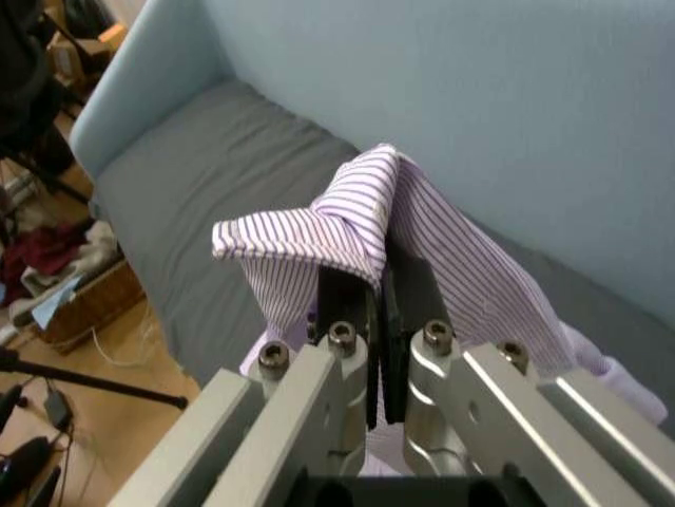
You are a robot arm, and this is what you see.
Input: I'd like to know which is nearer the camera: the spot at pixel (80, 277) or the spot at pixel (624, 255). Reply in plain English.
Output: The closer one is the spot at pixel (624, 255).
Input: I'd like to know which is nearer the camera: the spot at pixel (259, 200) or the spot at pixel (63, 173). Reply in plain English.
Output: The closer one is the spot at pixel (259, 200).
Input: I'd like to know which is nearer the camera: the spot at pixel (188, 316) or the spot at pixel (582, 198). Reply in plain English.
Output: The closer one is the spot at pixel (582, 198).
